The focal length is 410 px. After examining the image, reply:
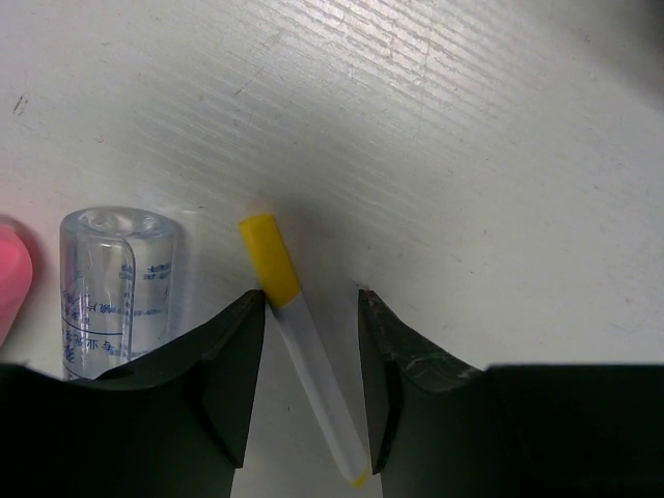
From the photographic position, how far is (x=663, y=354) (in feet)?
0.52

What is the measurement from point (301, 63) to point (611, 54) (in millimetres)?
93

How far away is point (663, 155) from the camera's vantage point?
131 millimetres

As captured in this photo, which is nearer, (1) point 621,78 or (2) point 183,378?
(2) point 183,378

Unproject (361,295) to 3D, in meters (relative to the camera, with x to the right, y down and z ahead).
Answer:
(0.012, 0.014, 0.136)

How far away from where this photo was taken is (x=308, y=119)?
12.8 centimetres

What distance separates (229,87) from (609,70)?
11.6cm

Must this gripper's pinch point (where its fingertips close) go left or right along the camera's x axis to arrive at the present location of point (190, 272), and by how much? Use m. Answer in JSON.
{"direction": "left", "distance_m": 0.043}

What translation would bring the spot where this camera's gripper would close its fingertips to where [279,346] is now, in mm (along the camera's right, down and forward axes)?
(-12, 19, 9)

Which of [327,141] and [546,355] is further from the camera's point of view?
[546,355]

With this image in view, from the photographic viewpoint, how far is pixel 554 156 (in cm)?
13.2

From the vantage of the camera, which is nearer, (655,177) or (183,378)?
(183,378)

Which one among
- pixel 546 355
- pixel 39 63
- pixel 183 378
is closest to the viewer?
pixel 183 378

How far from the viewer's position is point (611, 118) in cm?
12.7

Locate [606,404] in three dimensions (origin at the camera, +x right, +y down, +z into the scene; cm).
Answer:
(2.2, 1.2, 3.2)

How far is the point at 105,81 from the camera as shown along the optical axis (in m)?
0.12

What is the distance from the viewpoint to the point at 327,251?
144 millimetres

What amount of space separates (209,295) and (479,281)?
0.326 ft

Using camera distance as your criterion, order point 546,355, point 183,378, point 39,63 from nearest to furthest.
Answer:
1. point 183,378
2. point 39,63
3. point 546,355

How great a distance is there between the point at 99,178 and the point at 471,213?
12.6 cm

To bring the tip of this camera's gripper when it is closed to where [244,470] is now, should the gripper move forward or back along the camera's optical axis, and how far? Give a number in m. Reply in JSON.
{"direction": "forward", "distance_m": 0.034}

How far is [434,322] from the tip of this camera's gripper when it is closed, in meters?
0.05

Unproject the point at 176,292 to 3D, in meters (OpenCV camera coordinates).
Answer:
(-0.054, 0.014, 0.150)

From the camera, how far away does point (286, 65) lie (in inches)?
4.81

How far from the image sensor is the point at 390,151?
5.18 inches

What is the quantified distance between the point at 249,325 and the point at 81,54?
3.77 inches

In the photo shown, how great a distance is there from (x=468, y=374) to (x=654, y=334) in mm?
132
